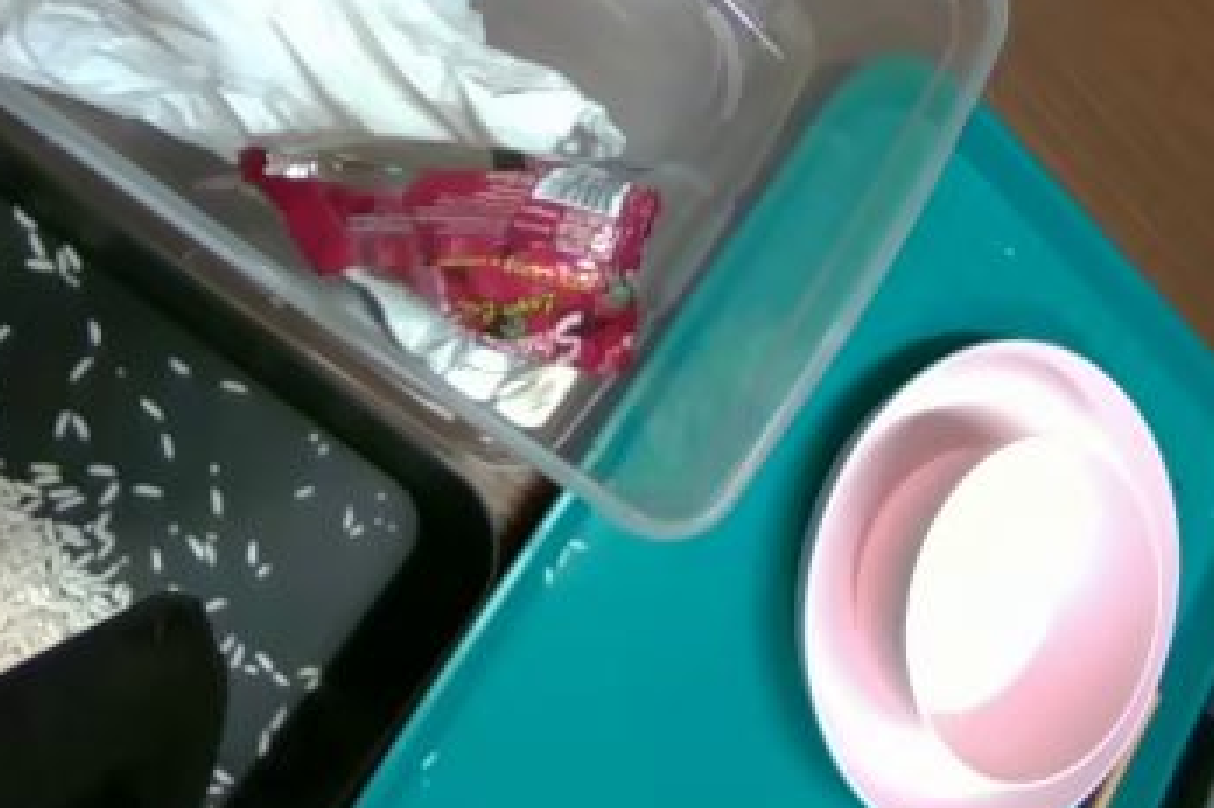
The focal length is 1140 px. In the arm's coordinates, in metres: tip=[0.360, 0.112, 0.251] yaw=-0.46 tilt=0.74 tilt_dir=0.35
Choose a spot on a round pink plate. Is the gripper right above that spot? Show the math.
Round pink plate: pixel (1019, 390)
Where the gripper would land: (275, 417)
Error right in the image ≈ 0.264 m
Error up in the image ≈ 0.003 m
Image right, in the arm's axes = (cos(yaw), sin(yaw)) = (cos(-0.46), sin(-0.46)) = (0.896, -0.444)
Image up, in the arm's axes = (-sin(yaw), cos(yaw)) = (0.444, 0.896)
Move = error right × image right + error up × image up = 0.264 × (0.896, -0.444) + 0.003 × (0.444, 0.896) = (0.238, -0.115) m
Target = tip + move = (0.360, 0.112) + (0.238, -0.115) = (0.598, -0.003) m
Length of the move = √(0.238² + (-0.115)²) = 0.264 m
Lined up (within 0.02 m)? 0.264 ≥ 0.02, so no
